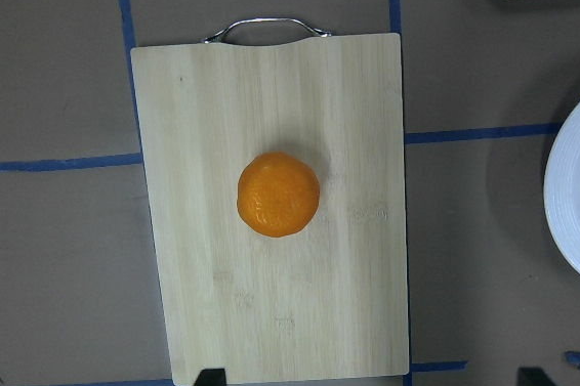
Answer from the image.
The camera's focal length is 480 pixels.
How much jaw opening does the orange require, in mm? Maybe 68 millimetres.
depth from camera for the cutting board at <305, 305>
Give it in mm. Looks like 475 millimetres.
Quick one: is the cutting board at <305, 305> under 98 millimetres wide? no
